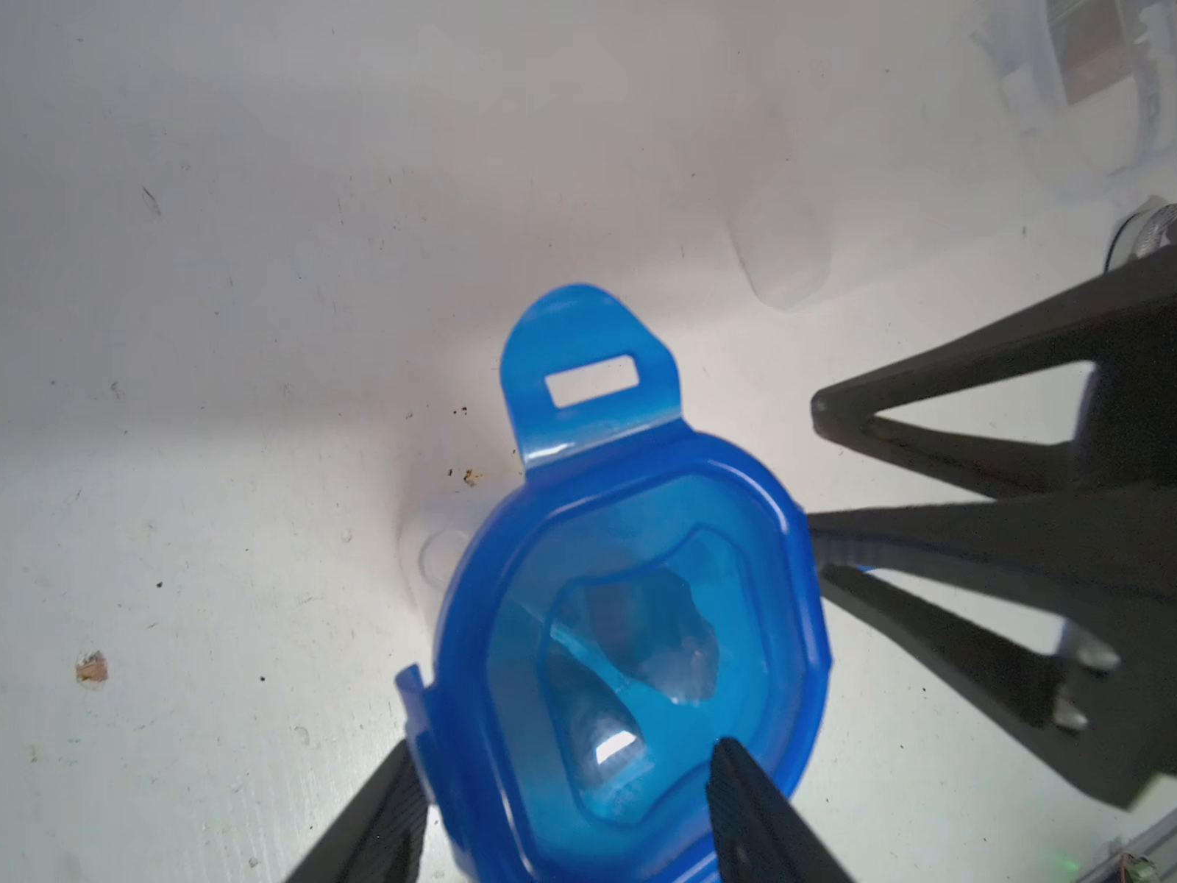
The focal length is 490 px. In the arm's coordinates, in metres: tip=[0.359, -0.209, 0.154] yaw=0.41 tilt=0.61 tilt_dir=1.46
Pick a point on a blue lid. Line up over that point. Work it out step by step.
Blue lid: at (629, 612)
Where the gripper would land: (547, 754)
Offset right in the picture ~ 0.015 m
Offset up in the picture ~ 0.025 m
Picture right, in the arm's axes = (cos(yaw), sin(yaw)) = (cos(0.41), sin(0.41)) = (0.917, 0.399)
Picture up, in the arm's axes = (-sin(yaw), cos(yaw)) = (-0.399, 0.917)
Move = offset right * picture right + offset up * picture up = 0.015 * (0.917, 0.399) + 0.025 * (-0.399, 0.917) = (0.004, 0.029) m
Target = tip + move = (0.359, -0.209) + (0.004, 0.029) = (0.363, -0.180) m
Length of the move = sqrt(0.004**2 + 0.029**2) = 0.029 m
Lined up already (within 0.02 m)? 0.029 >= 0.02, so no
